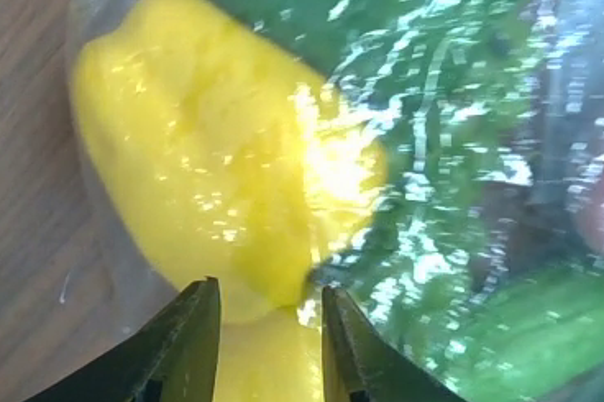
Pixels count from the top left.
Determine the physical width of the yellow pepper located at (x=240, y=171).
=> Probably around 8.5 cm.
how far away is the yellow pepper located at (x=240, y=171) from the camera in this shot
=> It's about 16.5 cm away.
